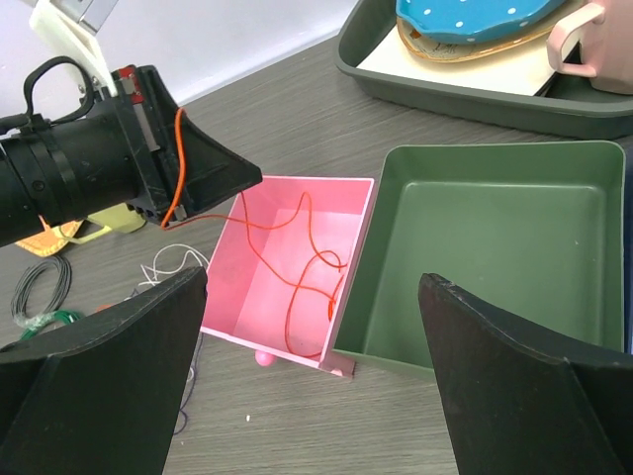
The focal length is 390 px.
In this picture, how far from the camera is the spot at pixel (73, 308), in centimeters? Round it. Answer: 56 cm.
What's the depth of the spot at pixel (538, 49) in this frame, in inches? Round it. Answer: 14 in.
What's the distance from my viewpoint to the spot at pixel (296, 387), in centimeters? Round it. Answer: 36 cm.
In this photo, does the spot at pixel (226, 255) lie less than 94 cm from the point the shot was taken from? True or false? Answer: True.
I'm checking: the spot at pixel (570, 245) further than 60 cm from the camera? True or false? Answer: False.
